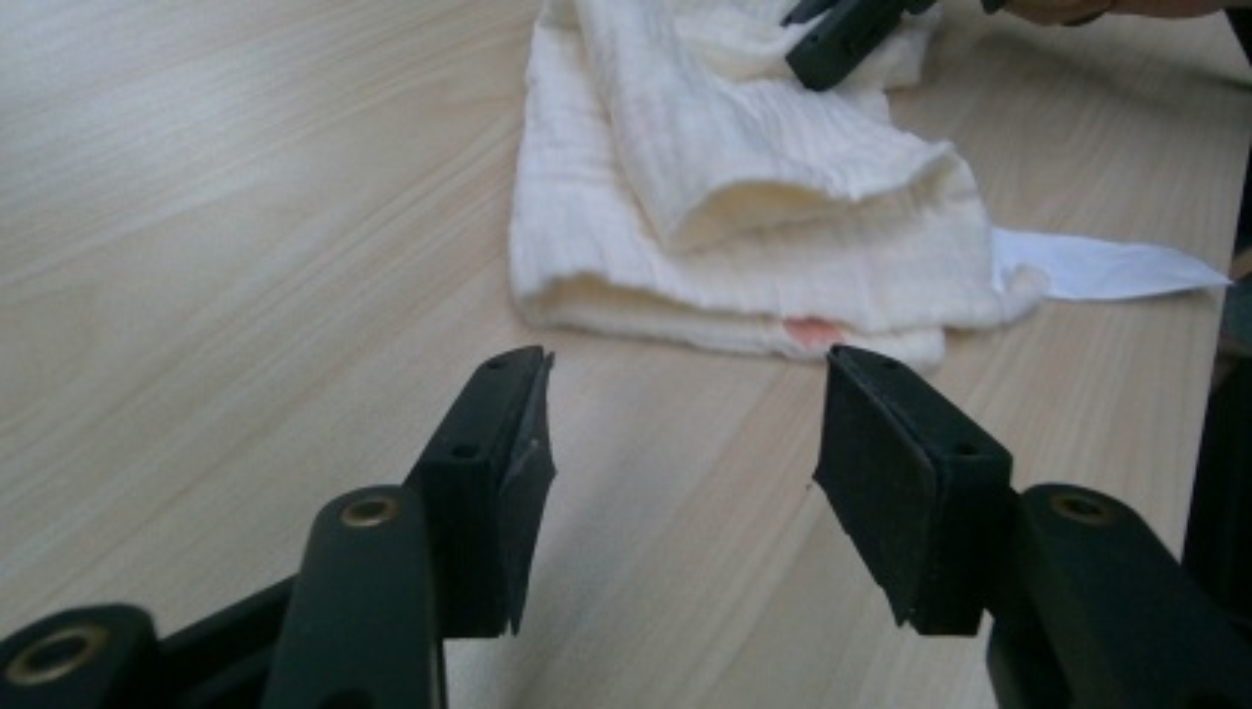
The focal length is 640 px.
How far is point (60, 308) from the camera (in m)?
0.15
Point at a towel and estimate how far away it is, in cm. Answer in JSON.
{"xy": [742, 223], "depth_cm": 19.6}
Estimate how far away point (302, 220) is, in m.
0.18
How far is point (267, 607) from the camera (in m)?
0.06
